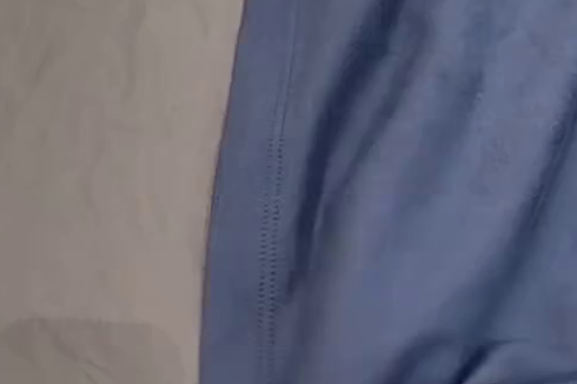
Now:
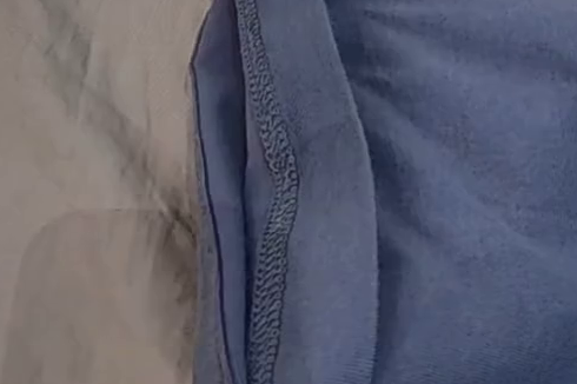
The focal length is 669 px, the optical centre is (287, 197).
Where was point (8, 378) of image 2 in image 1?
out of view
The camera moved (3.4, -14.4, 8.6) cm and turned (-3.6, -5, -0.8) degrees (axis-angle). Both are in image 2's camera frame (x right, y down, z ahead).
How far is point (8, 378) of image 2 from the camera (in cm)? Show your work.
Match in image 1: out of view, so can't triangulate
Depth by eye ~ 12.8 cm
